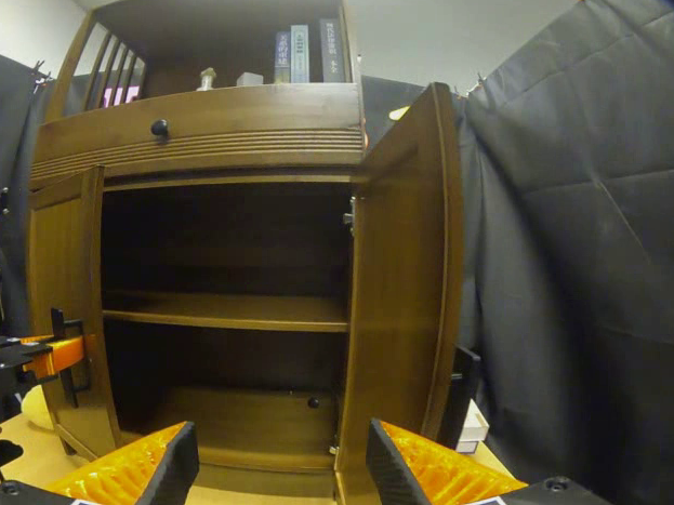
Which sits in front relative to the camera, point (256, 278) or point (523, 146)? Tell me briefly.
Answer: It looks like point (256, 278) is nearer.
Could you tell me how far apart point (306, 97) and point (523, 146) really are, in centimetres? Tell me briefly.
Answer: They're about 81.4 cm apart.
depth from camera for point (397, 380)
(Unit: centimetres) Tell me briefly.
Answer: It's about 23.1 cm away.
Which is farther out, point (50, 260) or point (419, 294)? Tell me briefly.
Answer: Point (50, 260).
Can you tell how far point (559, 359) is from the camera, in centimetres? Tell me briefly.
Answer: I'd say 76.8 cm.
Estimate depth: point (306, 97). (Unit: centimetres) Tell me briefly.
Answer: It's about 44.4 cm away.
